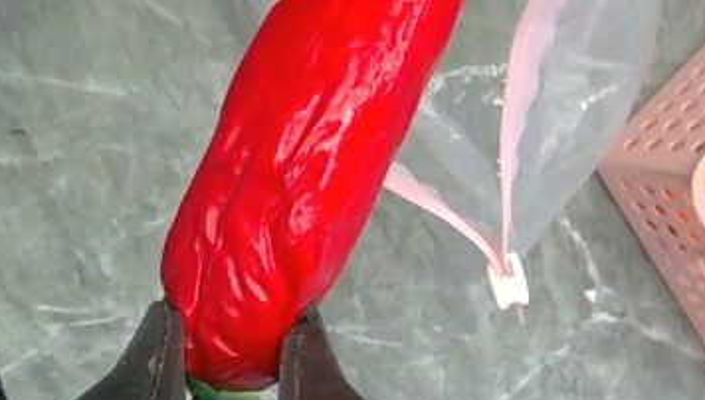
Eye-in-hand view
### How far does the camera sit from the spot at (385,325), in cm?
44.6 cm

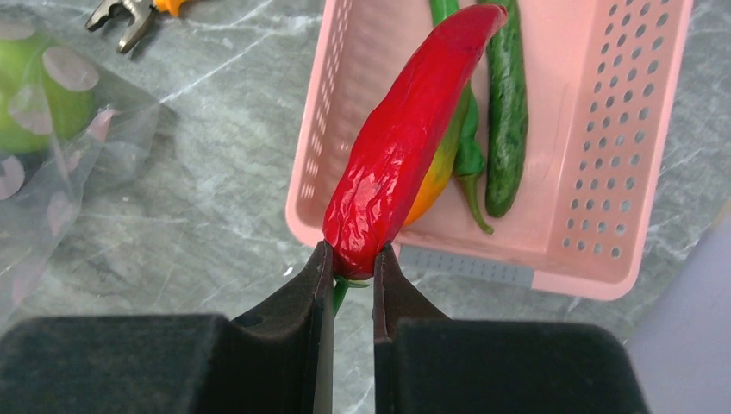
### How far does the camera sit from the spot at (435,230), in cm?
29.1 cm

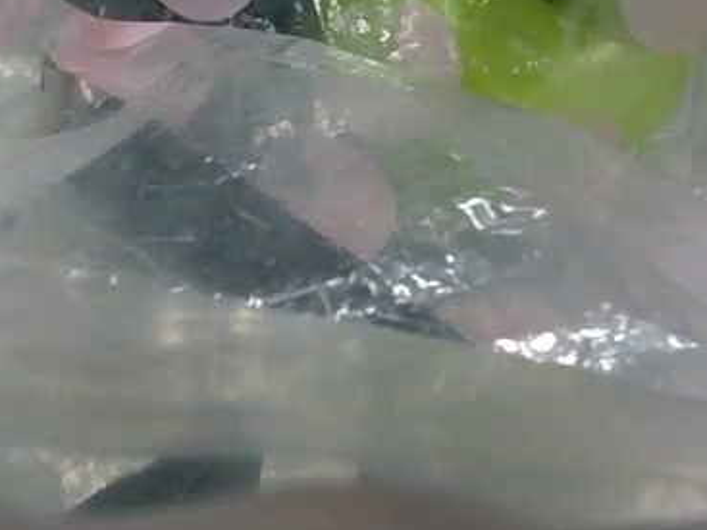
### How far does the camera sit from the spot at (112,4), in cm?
14.6 cm

